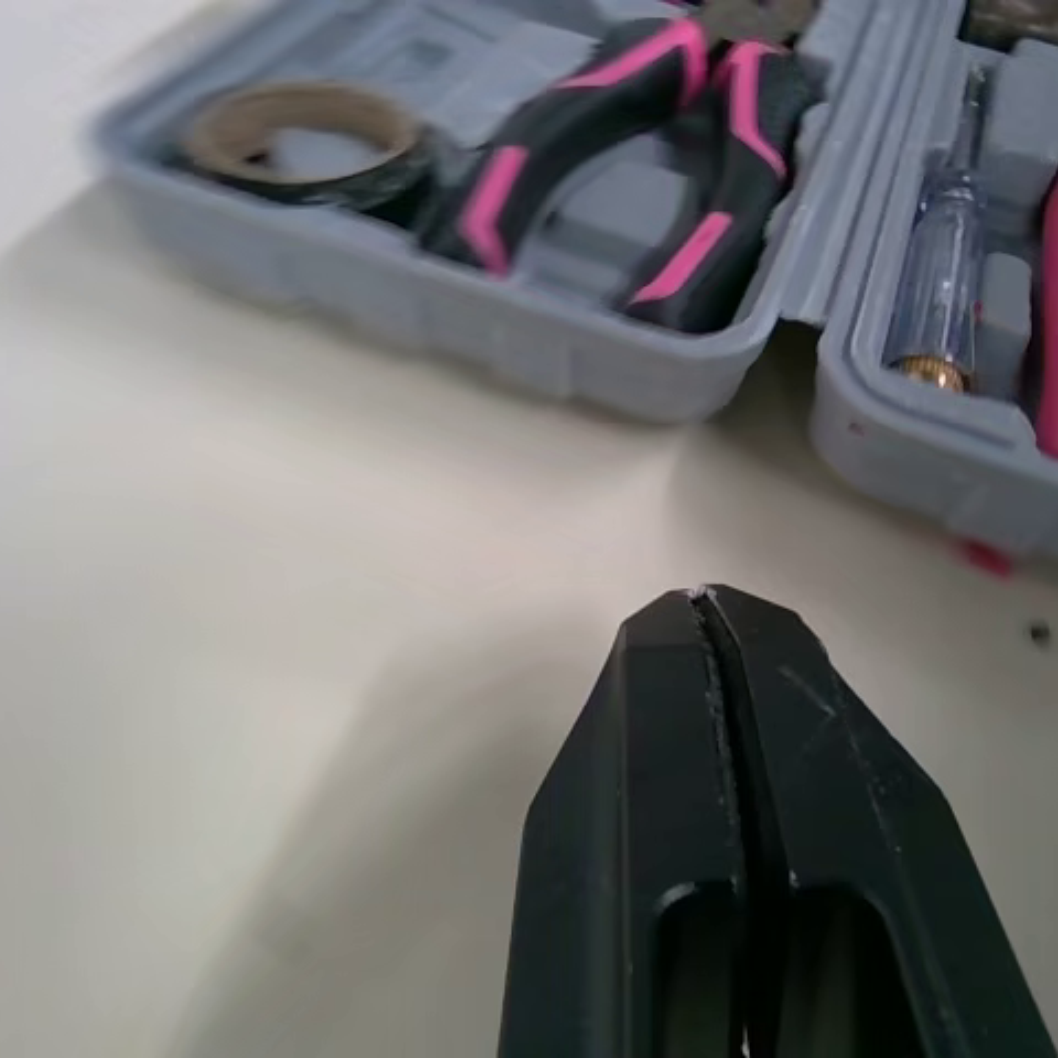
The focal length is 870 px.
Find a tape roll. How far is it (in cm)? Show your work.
Position in the image: (228, 144)
Edge pixels: (191, 122), (433, 164)
Span in pixels = √((433 - 191)² + (164 - 122)²) = 246 px
Real span ≈ 4.1 cm
Distance from the camera = focal length × real span / span in pixels = 870 × 4.1 / 246 = 14.5 cm
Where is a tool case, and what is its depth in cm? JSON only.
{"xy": [953, 457], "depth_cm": 12.6}
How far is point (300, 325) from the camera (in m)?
0.161
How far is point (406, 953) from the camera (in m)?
0.101
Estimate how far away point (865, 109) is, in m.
0.181
